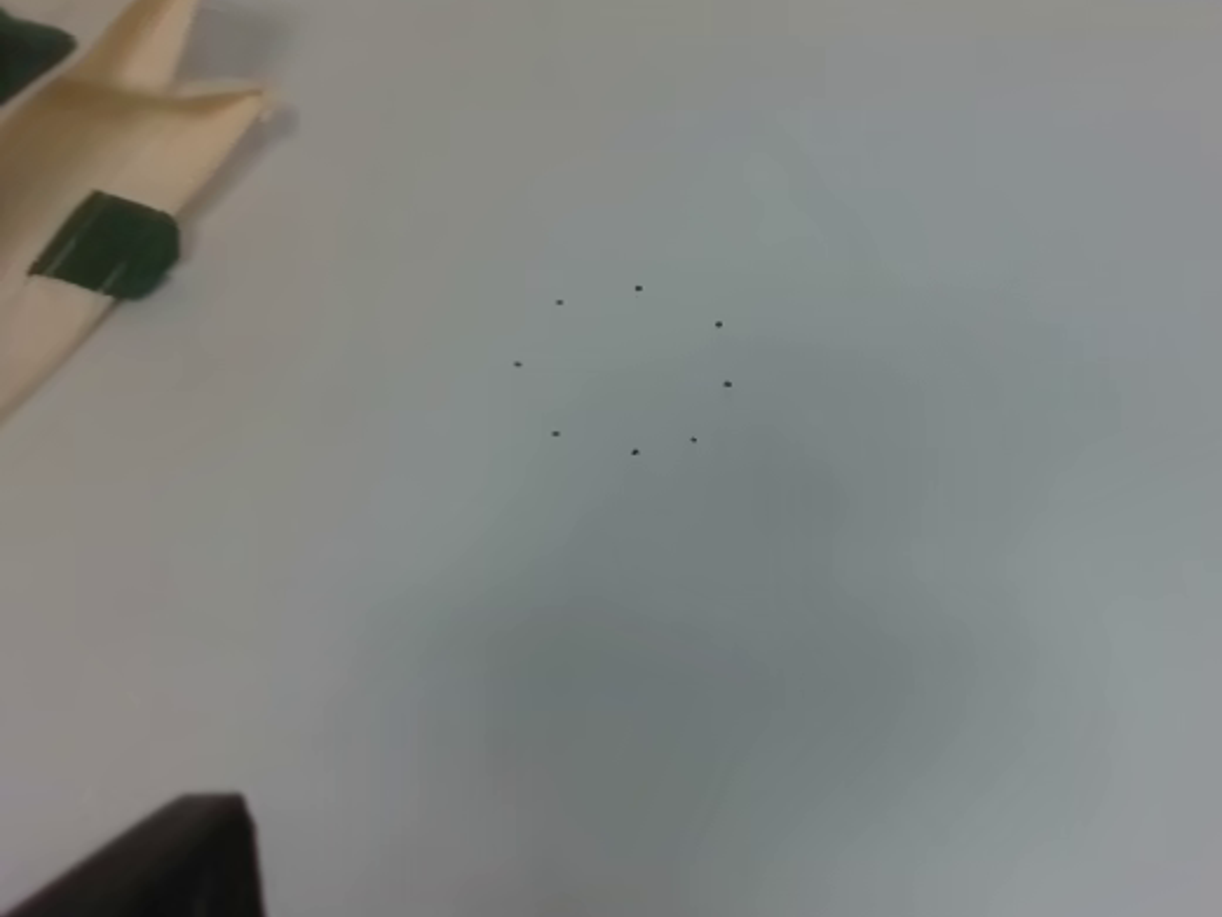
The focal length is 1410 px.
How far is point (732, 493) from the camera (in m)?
0.48
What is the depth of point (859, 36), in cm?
66.4
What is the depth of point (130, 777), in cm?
41.5
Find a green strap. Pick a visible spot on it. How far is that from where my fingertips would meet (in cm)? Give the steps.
Where the fingertips would meet: pixel (800, 894), depth ~ 12.0 cm
Green strap: pixel (118, 247), depth ~ 54.4 cm
Ahead = object depth - fingertip depth = 54.4 - 12.0 = 42.4 cm
Right of the fingertips ~ -24.4 cm
Down from the fingertips ~ -13.9 cm
Straight-line distance = sqrt(ahead**2 + right**2 + down**2) = sqrt(42.4**2 + (-24.4)**2 + (-13.9)**2) = 50.9 cm
